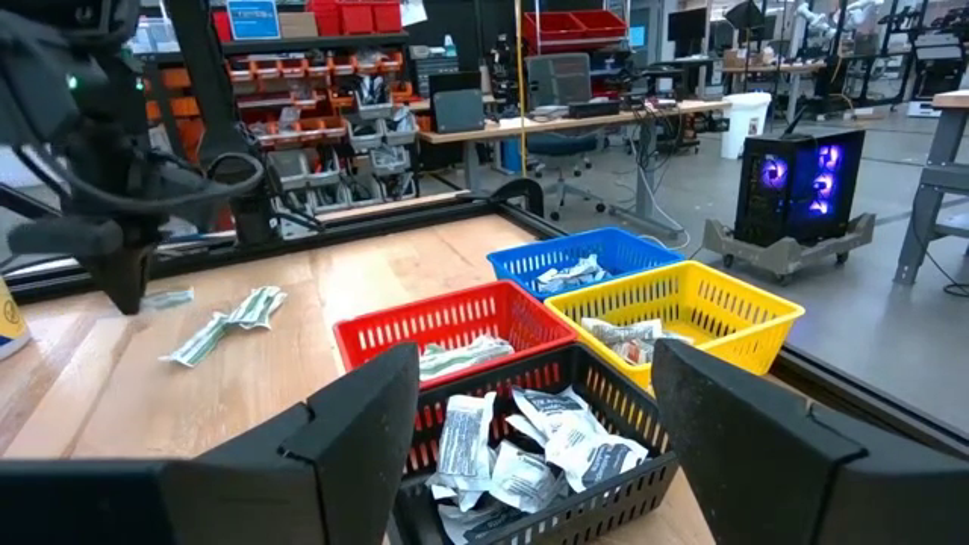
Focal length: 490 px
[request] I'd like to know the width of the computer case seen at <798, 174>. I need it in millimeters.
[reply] 575mm
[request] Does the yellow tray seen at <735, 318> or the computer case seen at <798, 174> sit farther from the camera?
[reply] the computer case
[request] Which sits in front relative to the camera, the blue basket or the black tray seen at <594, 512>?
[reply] the black tray
